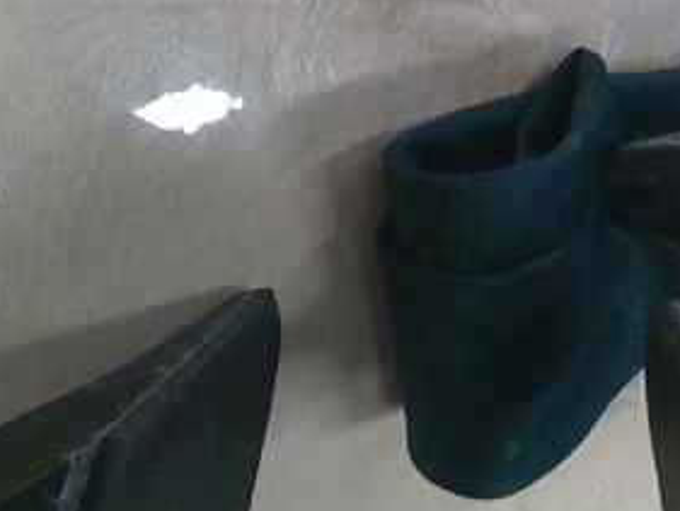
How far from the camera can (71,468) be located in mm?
87

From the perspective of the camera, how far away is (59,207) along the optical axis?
0.137 meters

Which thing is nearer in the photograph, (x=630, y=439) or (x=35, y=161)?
(x=35, y=161)

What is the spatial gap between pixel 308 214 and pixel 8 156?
0.155 ft

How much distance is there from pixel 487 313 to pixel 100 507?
7.8 cm

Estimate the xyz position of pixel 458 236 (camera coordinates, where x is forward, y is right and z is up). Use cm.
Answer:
(14.6, 1.8, 0.3)

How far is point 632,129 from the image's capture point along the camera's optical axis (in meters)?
0.192

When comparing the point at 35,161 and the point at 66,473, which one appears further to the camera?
the point at 35,161

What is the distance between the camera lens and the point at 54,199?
13.7cm

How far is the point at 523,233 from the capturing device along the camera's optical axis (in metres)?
0.148

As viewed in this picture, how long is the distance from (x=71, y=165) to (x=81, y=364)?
0.029m

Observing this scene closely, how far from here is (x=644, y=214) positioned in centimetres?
17.0

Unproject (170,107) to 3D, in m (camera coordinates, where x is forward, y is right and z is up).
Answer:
(0.141, -0.024, 0.022)

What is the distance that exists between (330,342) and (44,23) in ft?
0.234

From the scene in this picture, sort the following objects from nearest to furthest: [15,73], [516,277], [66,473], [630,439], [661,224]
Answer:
[66,473] < [15,73] < [516,277] < [661,224] < [630,439]

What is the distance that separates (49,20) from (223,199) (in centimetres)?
3.7

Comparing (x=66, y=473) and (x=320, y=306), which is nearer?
(x=66, y=473)

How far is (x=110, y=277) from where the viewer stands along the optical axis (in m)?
0.144

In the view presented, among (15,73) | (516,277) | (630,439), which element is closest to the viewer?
(15,73)

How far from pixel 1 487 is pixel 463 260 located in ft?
0.269

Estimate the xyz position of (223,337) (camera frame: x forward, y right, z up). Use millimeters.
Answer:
(124, -14, -10)

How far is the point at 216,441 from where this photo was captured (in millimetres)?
120

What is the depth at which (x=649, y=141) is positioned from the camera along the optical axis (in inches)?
6.66
